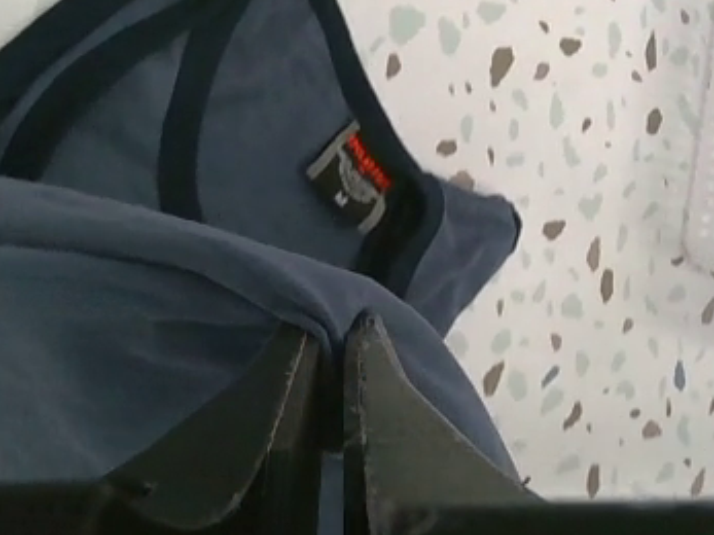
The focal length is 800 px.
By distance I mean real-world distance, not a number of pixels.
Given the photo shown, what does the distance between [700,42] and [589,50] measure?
11.8 cm

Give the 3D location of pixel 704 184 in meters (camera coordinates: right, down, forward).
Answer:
(0.231, -0.055, 0.522)

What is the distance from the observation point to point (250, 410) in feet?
0.32

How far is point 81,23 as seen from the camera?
0.966 feet

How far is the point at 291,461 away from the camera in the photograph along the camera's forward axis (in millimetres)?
86

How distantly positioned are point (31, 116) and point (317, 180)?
124 millimetres

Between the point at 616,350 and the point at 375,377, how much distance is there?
0.42m

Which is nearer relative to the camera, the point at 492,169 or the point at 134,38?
the point at 134,38

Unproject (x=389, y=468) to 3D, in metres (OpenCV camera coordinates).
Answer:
(0.003, 0.019, 0.080)

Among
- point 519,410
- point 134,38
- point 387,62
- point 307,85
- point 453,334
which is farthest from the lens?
point 519,410

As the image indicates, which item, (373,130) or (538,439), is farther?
(538,439)

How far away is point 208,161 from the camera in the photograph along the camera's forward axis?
334 millimetres

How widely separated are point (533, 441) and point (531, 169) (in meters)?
0.15

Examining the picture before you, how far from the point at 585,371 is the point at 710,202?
141 mm

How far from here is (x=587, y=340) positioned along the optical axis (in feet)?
1.59

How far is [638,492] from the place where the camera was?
526 mm

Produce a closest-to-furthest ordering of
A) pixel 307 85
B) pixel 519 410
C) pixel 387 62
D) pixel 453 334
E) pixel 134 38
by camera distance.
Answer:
1. pixel 134 38
2. pixel 307 85
3. pixel 387 62
4. pixel 453 334
5. pixel 519 410

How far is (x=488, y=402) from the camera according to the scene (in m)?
0.44

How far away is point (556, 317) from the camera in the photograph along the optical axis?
18.37 inches

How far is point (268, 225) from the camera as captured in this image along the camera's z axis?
0.35 metres

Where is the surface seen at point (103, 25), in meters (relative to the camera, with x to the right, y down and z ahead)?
(-0.096, -0.092, 0.300)

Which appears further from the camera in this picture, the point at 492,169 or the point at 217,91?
the point at 492,169

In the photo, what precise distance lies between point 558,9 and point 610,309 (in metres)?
0.18
